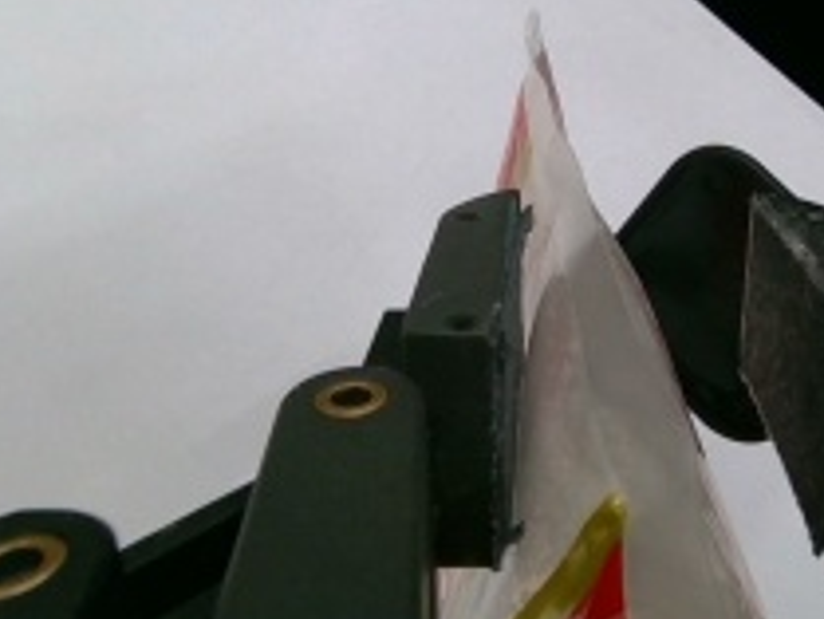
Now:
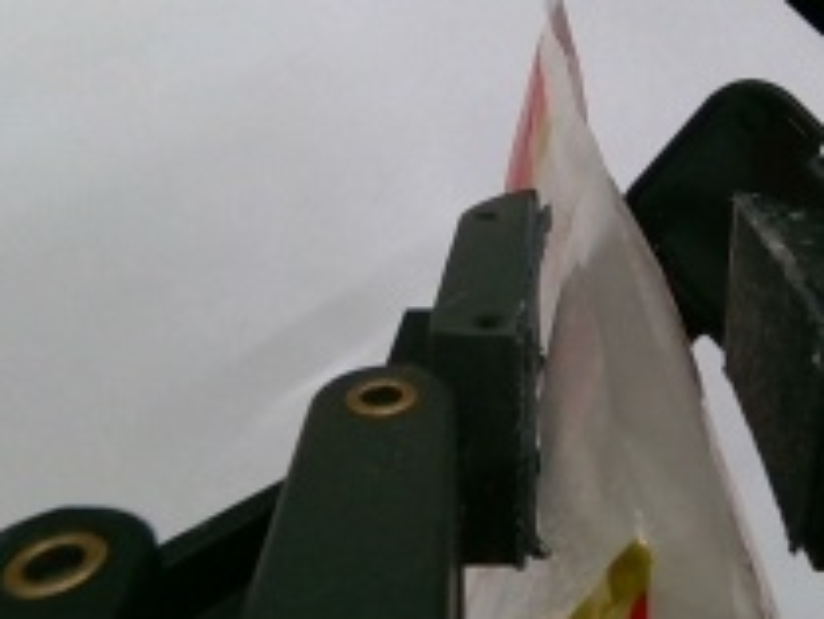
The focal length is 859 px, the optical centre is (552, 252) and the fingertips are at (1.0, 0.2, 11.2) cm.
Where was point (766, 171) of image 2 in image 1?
[728, 233]
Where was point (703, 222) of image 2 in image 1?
[672, 282]
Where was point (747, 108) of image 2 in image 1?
[712, 173]
